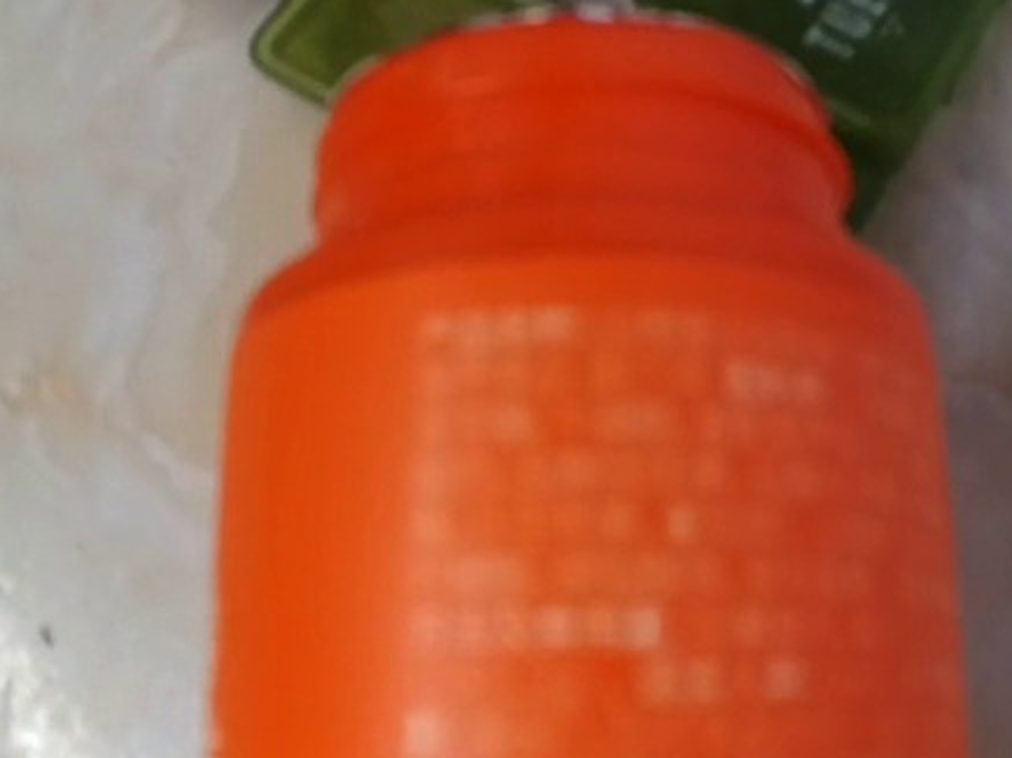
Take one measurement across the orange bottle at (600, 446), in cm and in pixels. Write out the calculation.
True span: about 4.5 cm
Edge pixels: (229, 446), (943, 446)
Span in the image = 943 - 229 = 714 px
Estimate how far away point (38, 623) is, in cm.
15.2
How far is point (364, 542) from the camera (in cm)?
6.1
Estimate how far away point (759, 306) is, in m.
0.064
